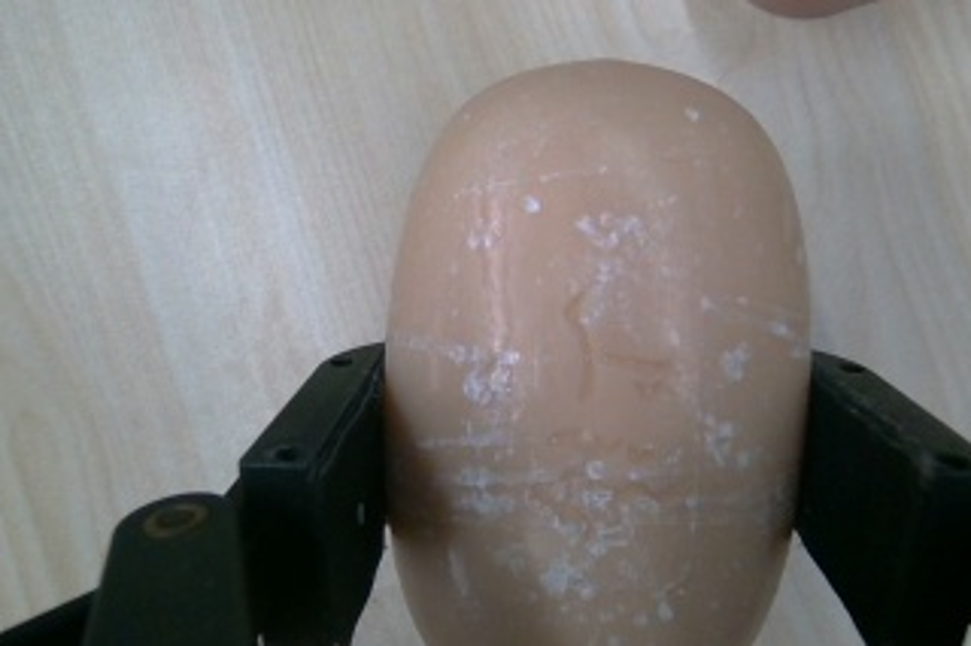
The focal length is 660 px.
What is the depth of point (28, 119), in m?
0.147
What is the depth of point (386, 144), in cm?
14.6
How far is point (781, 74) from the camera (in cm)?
14.5
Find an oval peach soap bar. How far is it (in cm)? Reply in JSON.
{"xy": [596, 395], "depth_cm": 7.1}
